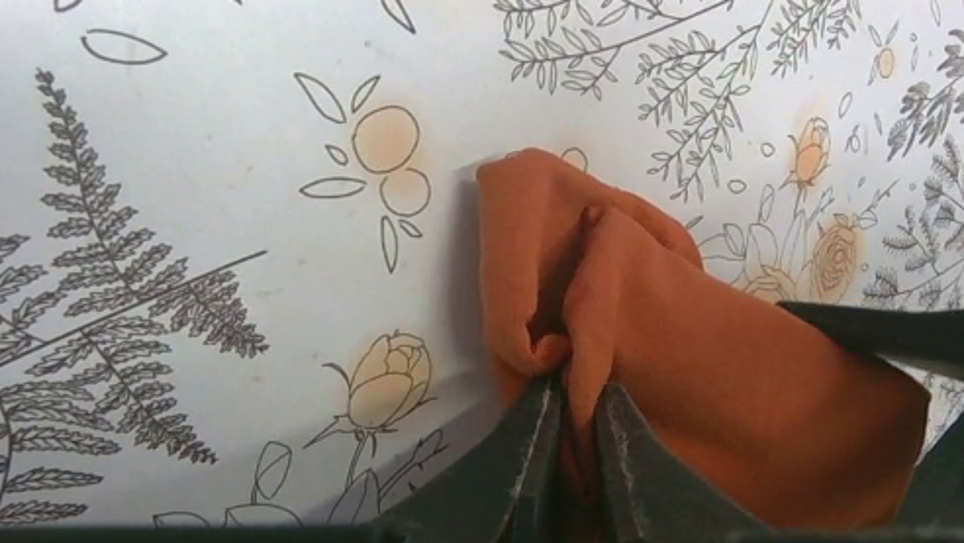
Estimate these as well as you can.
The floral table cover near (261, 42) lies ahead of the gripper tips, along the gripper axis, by 0.023 meters.
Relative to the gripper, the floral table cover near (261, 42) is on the left.
